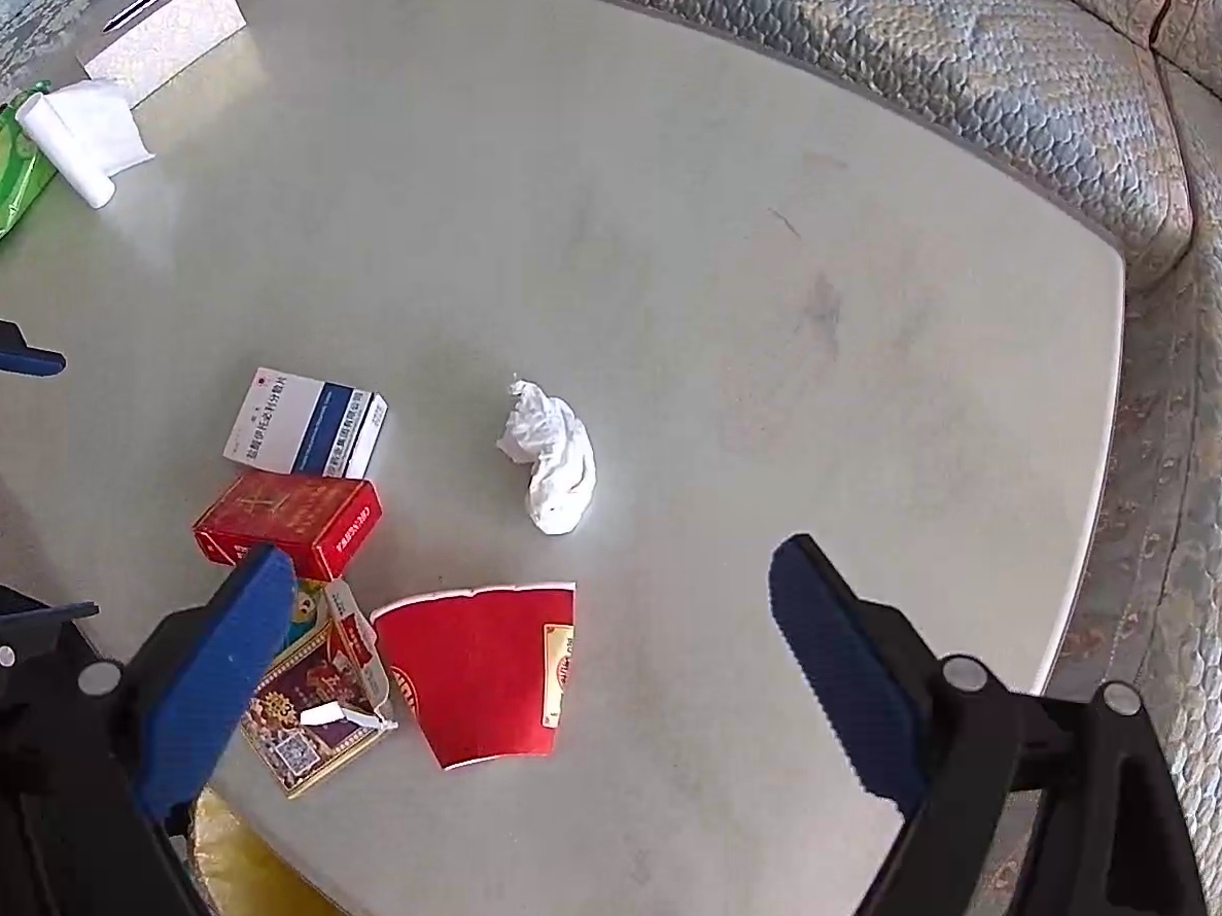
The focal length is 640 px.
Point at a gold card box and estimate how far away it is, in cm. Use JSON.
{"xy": [292, 706], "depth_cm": 25.4}
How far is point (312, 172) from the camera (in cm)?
46.1
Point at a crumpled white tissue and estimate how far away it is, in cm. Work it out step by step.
Pixel: (554, 459)
Opposite edges: (517, 379), (579, 524)
Span in pixels = sqrt((579 - 517)**2 + (524 - 379)**2) = 158 px
Actual span ~ 7.9 cm
Distance = focal length * actual span / span in pixels = 640 * 7.9 / 158 = 32.0 cm
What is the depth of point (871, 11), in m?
0.604
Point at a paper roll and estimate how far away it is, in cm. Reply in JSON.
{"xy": [91, 136], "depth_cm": 44.1}
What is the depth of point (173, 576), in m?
0.327
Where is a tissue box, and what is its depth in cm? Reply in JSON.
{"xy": [166, 33], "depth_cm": 52.6}
